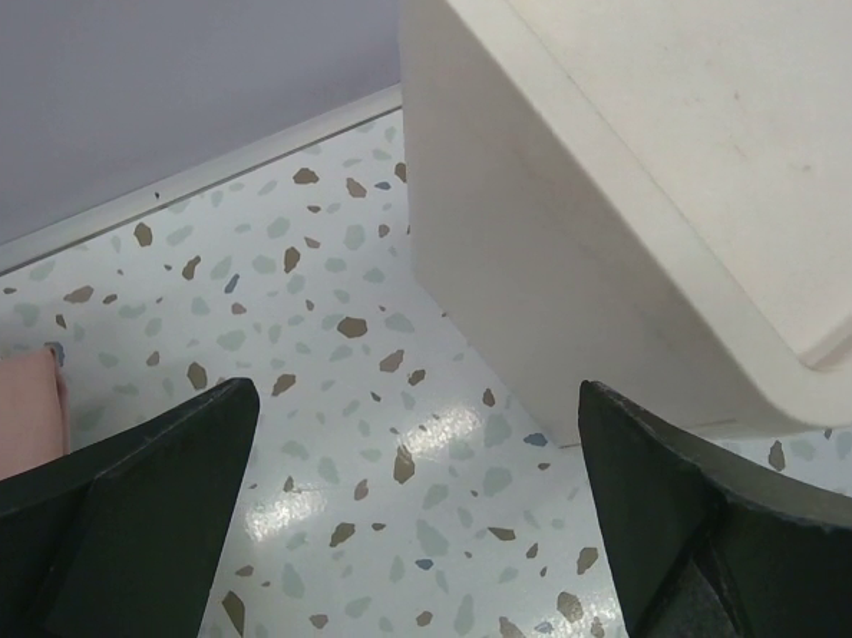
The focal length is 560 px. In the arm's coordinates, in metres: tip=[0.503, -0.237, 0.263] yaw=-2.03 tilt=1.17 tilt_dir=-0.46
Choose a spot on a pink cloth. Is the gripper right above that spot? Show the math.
Pink cloth: pixel (22, 387)
Where the gripper would land: (428, 450)
Offset right in the image ≈ -0.196 m
Offset up in the image ≈ 0.021 m
Image right, in the arm's axes = (cos(yaw), sin(yaw)) = (cos(-2.03), sin(-2.03)) = (-0.443, -0.896)
Image up, in the arm's axes = (-sin(yaw), cos(yaw)) = (0.896, -0.443)
Move = offset right × image right + offset up × image up = -0.196 × (-0.443, -0.896) + 0.021 × (0.896, -0.443) = (0.106, 0.166) m
Target = tip + move = (0.503, -0.237) + (0.106, 0.166) = (0.609, -0.071) m
Distance to move = √(0.106² + 0.166²) = 0.197 m
Lined up (within 0.02 m)? 0.197 ≥ 0.02, so no
